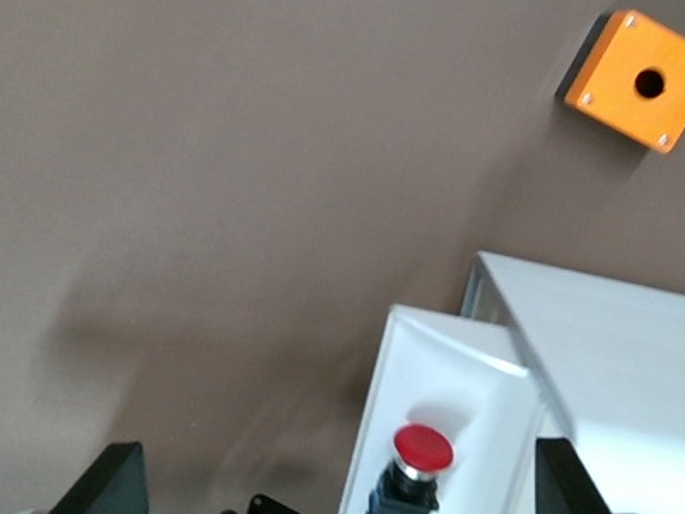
viewer distance to the button - 39.6 centimetres.
